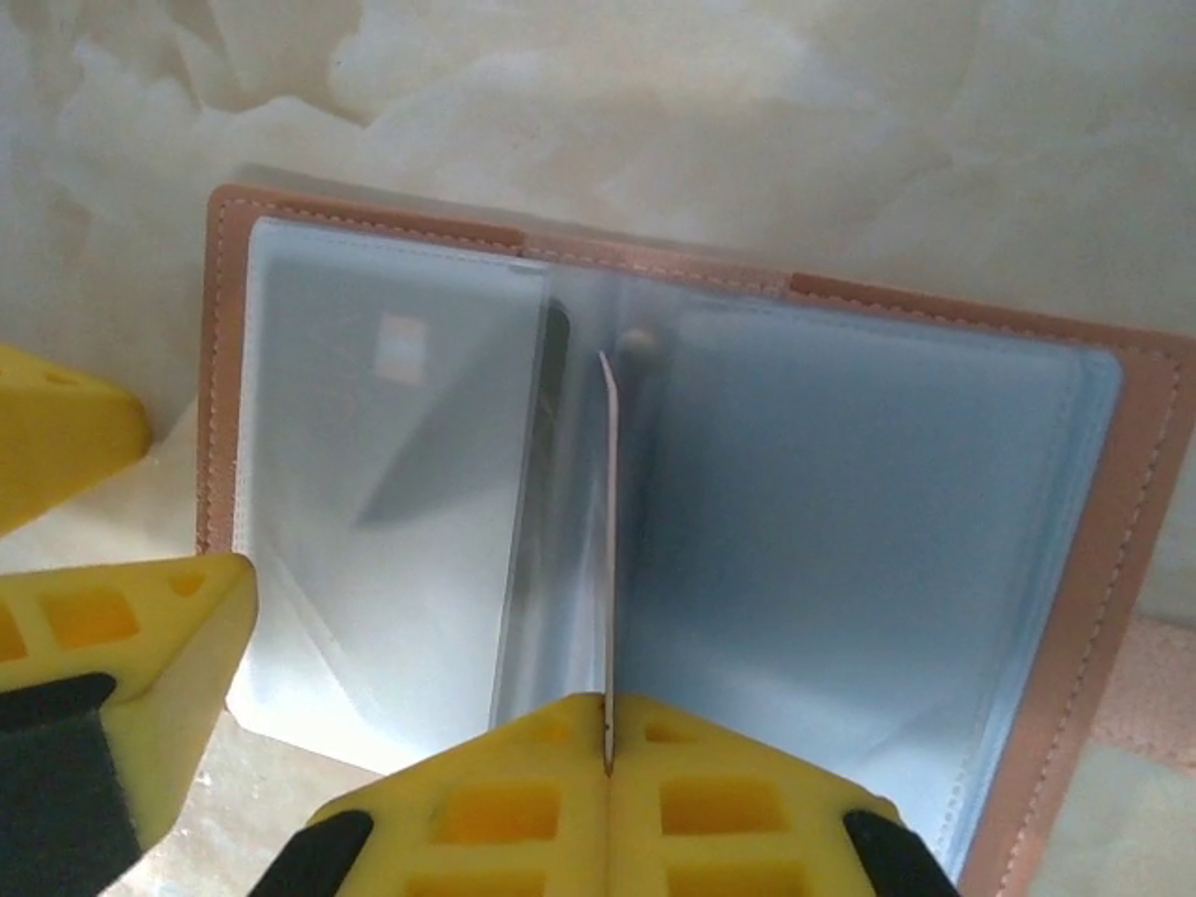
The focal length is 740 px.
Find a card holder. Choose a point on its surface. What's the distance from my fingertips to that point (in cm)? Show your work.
Where the fingertips would meet: at (603, 734), depth: about 9.3 cm
Card holder: at (894, 496), depth: about 11.5 cm
Forward = object depth - fingertip depth = 11.5 - 9.3 = 2.2 cm
Right of the fingertips: about 4.6 cm
Down from the fingertips: about -2.9 cm
Total distance = sqrt(forward^2 + right^2 + down^2) = sqrt(2.2^2 + 4.6^2 + (-2.9)^2) = 5.9 cm
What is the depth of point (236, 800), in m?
0.163
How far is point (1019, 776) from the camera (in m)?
0.118
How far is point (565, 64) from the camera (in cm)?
11.6
